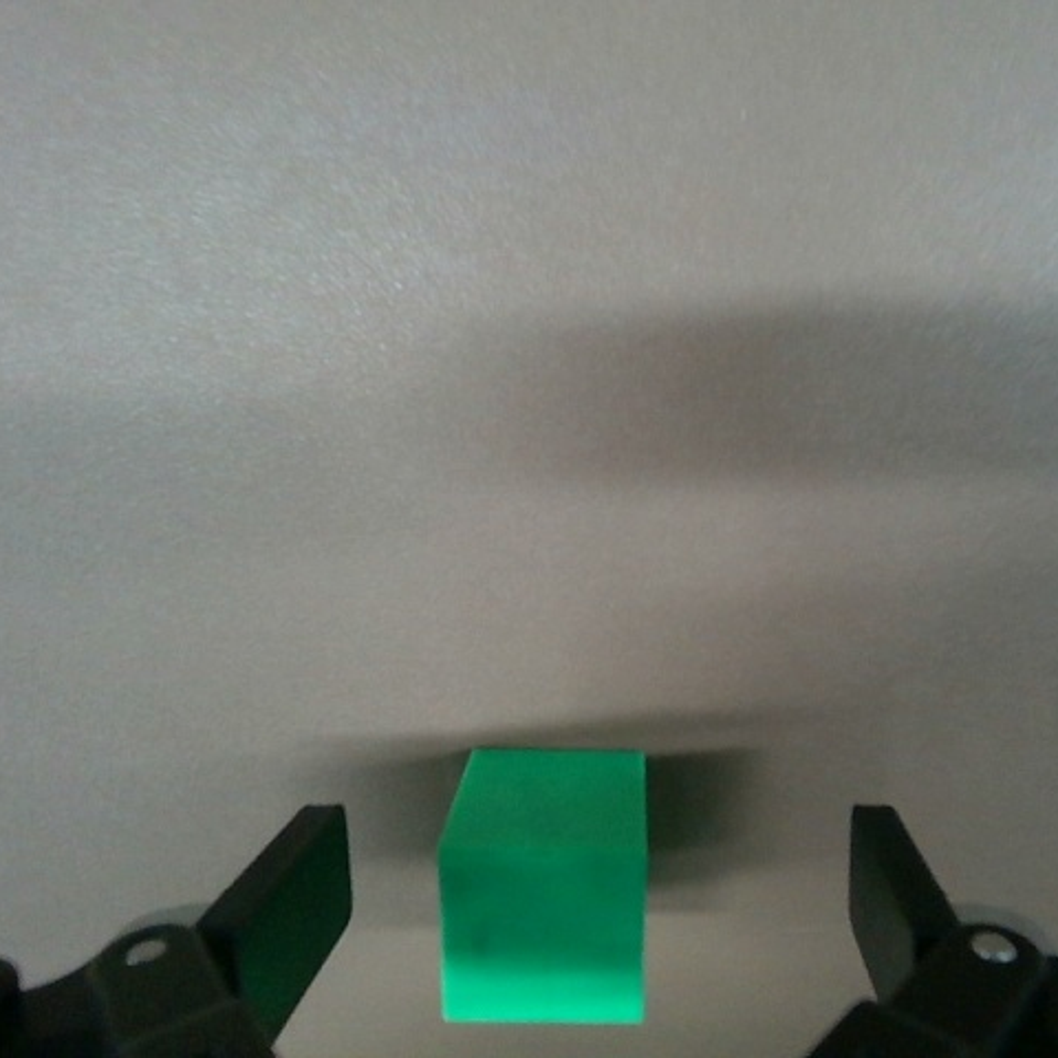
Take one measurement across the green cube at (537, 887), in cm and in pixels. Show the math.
Real size: about 3.2 cm
Endpoints: (439, 887), (646, 887)
Size in pixels = 646 - 439 = 207 px
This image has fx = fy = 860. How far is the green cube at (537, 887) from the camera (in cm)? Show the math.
Distance from the camera = focal length * real size / size in pixels = 860 * 3.2 / 207 = 13.3 cm
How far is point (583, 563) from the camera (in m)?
0.149
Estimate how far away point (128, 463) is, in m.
0.145
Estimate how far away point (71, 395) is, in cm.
14.3
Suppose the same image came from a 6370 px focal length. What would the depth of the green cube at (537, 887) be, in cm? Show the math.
Distance from the camera = focal length * real size / size in pixels = 6370 * 3.2 / 207 = 98.5 cm
